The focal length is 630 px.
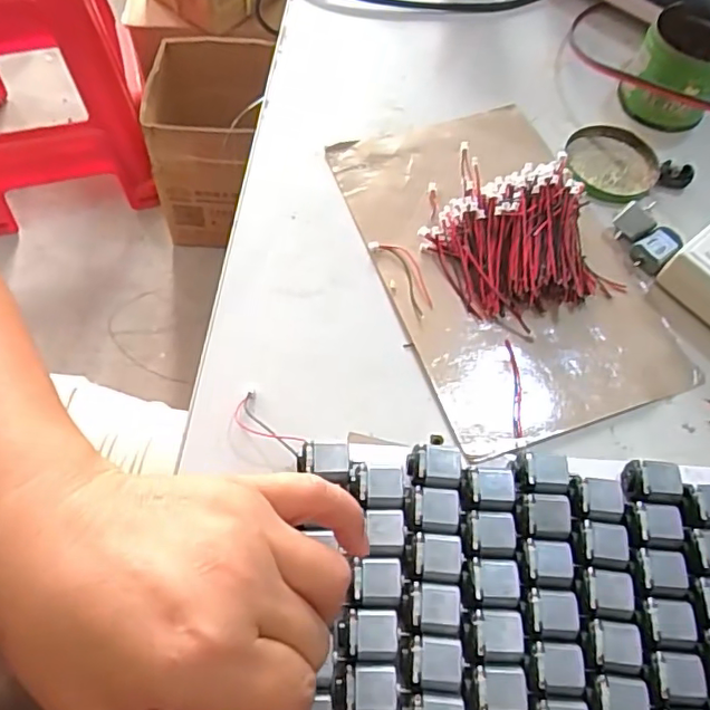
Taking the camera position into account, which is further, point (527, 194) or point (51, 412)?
point (527, 194)

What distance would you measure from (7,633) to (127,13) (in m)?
1.539

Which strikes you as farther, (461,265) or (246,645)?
(461,265)

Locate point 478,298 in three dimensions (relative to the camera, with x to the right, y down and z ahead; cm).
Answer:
(6.5, -3.0, 33.0)

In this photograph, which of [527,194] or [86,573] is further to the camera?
[527,194]

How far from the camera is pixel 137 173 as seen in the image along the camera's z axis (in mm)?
1230

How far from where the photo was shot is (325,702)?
0.768 ft

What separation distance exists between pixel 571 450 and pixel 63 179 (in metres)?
1.195

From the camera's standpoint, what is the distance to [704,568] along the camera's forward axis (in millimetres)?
264

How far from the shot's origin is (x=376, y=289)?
1.113 ft

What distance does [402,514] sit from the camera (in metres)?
0.269

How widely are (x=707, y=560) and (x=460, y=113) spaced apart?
29.0cm

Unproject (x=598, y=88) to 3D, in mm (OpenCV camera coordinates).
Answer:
(162, -177, 416)

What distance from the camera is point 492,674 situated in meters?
0.241

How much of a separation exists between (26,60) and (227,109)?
20.94 inches

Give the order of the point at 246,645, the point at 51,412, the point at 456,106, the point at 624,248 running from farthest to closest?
the point at 456,106 > the point at 624,248 > the point at 51,412 > the point at 246,645

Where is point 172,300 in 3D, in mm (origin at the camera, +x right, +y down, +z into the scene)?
(-360, -107, 1237)

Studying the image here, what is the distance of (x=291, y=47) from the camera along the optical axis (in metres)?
0.421

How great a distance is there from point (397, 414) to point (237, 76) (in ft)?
3.535

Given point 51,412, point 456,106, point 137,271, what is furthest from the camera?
point 137,271

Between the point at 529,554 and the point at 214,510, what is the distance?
13.6cm

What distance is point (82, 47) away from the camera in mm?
1090

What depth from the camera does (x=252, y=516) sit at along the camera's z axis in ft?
0.690
